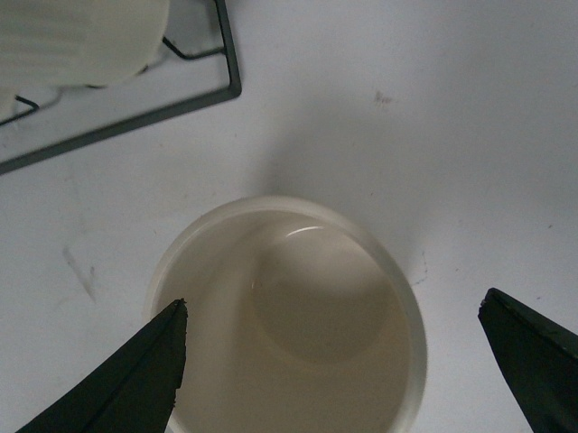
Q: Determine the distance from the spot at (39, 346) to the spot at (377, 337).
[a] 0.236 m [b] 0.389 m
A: [a] 0.236 m
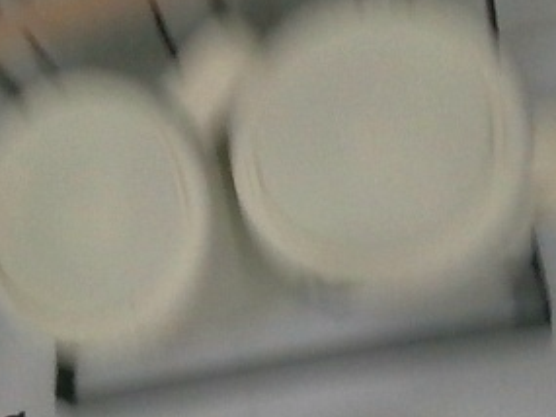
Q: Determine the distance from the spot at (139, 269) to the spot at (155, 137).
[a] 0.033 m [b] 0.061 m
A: [a] 0.033 m
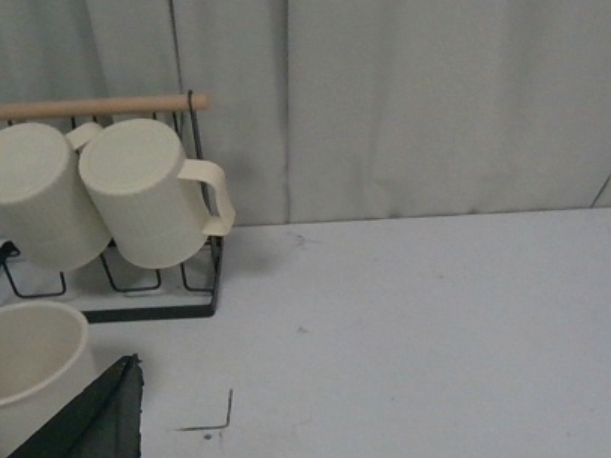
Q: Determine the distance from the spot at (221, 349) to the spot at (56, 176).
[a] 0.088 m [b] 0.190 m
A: [b] 0.190 m
